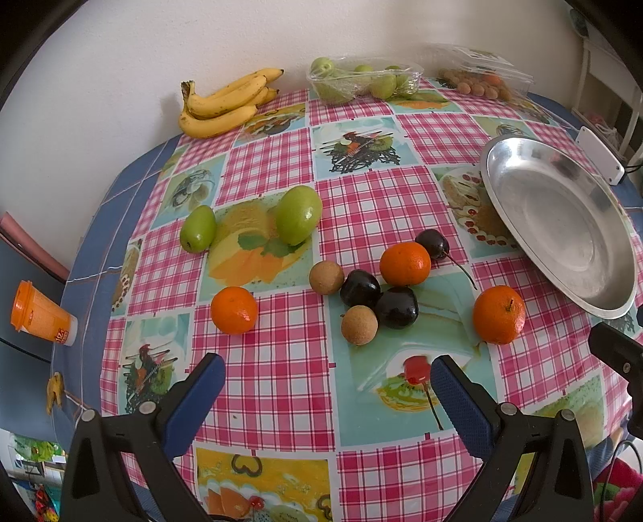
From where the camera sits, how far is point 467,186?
214 mm

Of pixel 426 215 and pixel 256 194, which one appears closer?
pixel 426 215

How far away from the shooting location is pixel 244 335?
19.2cm

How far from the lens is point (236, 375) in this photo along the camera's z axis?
0.578 feet

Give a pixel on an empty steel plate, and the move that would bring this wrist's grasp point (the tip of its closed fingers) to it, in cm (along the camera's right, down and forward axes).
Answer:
(494, 169), offset (18.2, -15.7, 6.9)

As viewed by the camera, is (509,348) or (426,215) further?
(426,215)

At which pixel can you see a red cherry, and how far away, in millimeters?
(414,370), 155 millimeters

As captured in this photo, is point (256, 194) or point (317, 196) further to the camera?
point (256, 194)

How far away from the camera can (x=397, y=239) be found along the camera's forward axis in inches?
8.01

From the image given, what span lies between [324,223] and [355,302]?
91 millimetres

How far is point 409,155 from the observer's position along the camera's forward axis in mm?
247

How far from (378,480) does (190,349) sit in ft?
0.617

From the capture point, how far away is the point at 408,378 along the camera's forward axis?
154 millimetres

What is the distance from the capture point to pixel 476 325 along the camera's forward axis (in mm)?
144

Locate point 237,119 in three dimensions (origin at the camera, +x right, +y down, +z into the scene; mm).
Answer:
(-157, -291, 349)

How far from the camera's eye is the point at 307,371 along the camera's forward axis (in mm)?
169

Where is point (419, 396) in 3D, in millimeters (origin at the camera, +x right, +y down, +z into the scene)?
(63, 77, 146)

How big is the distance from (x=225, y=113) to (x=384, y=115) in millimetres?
281

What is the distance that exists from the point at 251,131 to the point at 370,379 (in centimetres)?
39.9

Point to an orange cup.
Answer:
[40, 317]
